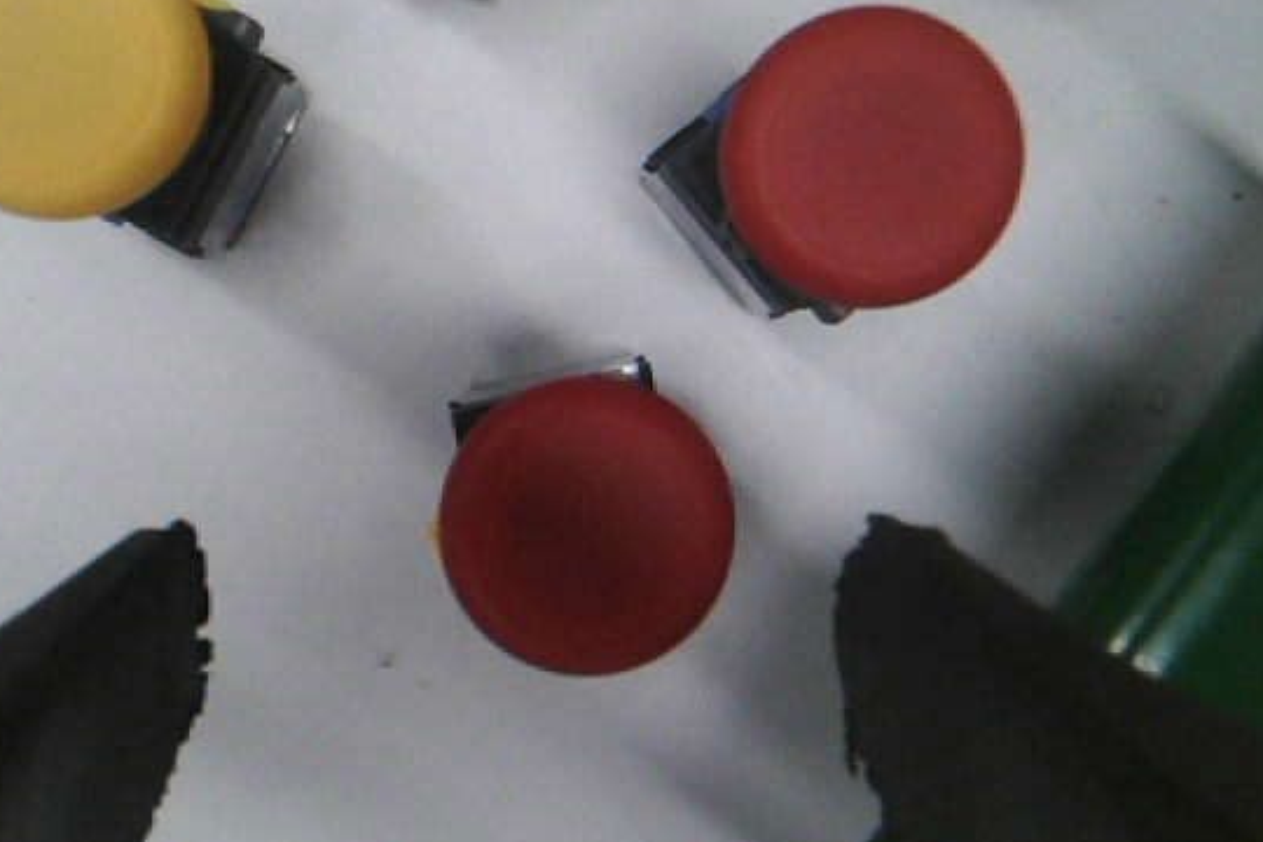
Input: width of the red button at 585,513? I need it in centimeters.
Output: About 3.7 cm
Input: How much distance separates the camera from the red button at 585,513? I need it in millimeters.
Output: About 146 mm
